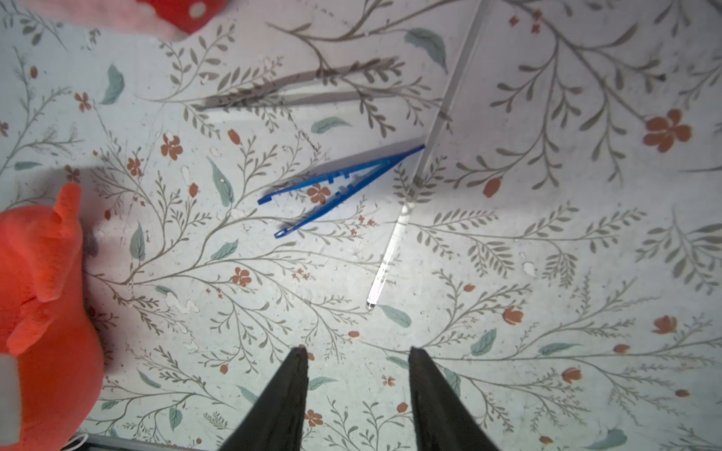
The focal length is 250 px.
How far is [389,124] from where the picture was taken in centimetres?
14.2

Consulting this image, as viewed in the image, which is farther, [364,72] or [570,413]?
[570,413]

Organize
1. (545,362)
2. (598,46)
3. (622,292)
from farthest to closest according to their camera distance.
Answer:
(545,362) > (622,292) > (598,46)

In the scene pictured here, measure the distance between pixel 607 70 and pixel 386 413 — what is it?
0.811ft

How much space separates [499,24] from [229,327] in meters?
0.256

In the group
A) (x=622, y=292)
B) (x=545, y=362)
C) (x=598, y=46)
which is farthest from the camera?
(x=545, y=362)

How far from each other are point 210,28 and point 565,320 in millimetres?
267

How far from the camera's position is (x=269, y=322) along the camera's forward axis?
197 millimetres

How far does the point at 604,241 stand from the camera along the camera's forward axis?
5.51 inches

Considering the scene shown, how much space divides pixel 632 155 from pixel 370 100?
136 mm

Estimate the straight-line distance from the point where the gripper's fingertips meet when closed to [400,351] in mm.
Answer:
102

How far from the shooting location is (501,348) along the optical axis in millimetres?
169

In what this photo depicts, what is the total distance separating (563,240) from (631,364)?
0.300 ft

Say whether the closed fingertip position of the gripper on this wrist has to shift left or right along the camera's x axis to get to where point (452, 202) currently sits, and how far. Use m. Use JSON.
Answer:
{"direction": "right", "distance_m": 0.056}

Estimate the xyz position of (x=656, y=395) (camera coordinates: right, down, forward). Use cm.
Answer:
(18.8, 10.4, 15.9)

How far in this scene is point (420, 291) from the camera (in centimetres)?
16.7

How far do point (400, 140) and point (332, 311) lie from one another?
12.0 centimetres

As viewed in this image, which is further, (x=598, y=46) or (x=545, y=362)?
(x=545, y=362)

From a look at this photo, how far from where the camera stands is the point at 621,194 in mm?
132

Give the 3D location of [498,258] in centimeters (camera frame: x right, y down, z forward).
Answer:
(8.5, 2.2, 15.2)

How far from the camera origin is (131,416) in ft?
0.862

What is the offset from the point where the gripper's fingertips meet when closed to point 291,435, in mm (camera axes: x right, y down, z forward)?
(-19, 11, -18)

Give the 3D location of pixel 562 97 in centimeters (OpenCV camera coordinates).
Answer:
(10.1, -5.7, 12.5)

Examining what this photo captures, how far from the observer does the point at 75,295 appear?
19.7 cm

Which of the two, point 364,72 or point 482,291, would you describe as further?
point 482,291

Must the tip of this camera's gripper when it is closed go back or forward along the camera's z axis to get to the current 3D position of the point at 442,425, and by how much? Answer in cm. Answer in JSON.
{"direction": "back", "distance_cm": 3.4}

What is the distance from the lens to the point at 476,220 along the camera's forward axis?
148 millimetres
